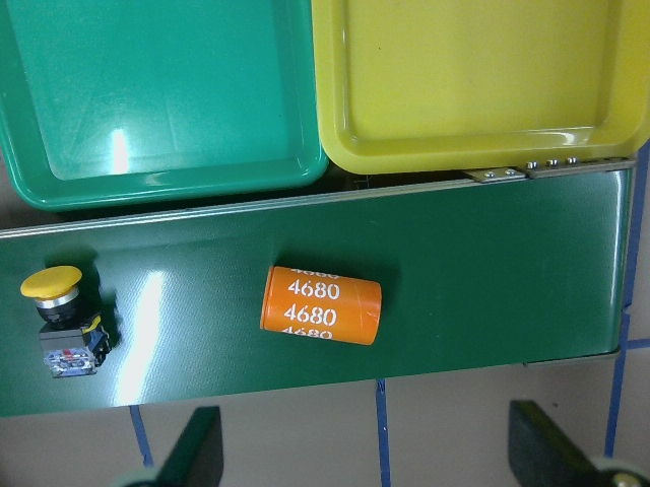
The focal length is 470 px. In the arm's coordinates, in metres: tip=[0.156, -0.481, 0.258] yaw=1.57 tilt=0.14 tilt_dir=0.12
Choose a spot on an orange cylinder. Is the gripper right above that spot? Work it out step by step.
Orange cylinder: at (317, 304)
Where the gripper would land: (338, 256)
Error right in the image ≈ -0.017 m
Error up in the image ≈ -0.027 m
Image right, in the arm's axes = (cos(yaw), sin(yaw)) = (cos(1.57), sin(1.57)) = (0.001, 1.000)
Image up, in the arm's axes = (-sin(yaw), cos(yaw)) = (-1.000, 0.001)
Move = error right * image right + error up * image up = -0.017 * (0.001, 1.000) + (-0.027) * (-1.000, 0.001) = (0.027, -0.017) m
New position = tip + move = (0.156, -0.481) + (0.027, -0.017) = (0.183, -0.498) m
Length of the move = sqrt(0.027^2 + (-0.017)^2) = 0.032 m
Lined up (within 0.02 m)? 0.032 >= 0.02, so no
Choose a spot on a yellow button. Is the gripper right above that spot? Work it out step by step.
Yellow button: at (51, 283)
Where the gripper would land: (338, 256)
Error right in the image ≈ -0.200 m
Error up in the image ≈ -0.007 m
Image right, in the arm's axes = (cos(yaw), sin(yaw)) = (cos(1.57), sin(1.57)) = (0.001, 1.000)
Image up, in the arm's axes = (-sin(yaw), cos(yaw)) = (-1.000, 0.001)
Move = error right * image right + error up * image up = -0.200 * (0.001, 1.000) + (-0.007) * (-1.000, 0.001) = (0.007, -0.200) m
New position = tip + move = (0.156, -0.481) + (0.007, -0.200) = (0.163, -0.681) m
Length of the move = sqrt(0.007^2 + (-0.200)^2) = 0.200 m
Lined up (within 0.02 m)? 0.200 >= 0.02, so no
